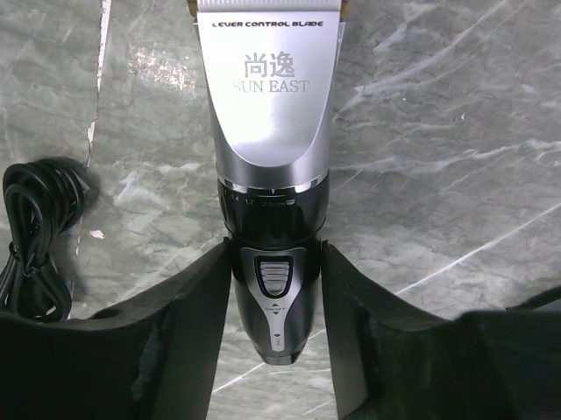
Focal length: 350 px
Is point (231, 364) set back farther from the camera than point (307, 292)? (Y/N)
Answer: Y.
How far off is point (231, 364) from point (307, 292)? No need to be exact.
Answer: 133 mm.
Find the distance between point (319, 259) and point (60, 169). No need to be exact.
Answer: 113 mm.
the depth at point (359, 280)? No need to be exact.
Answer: 100 mm.
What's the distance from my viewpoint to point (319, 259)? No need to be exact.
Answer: 142 mm.
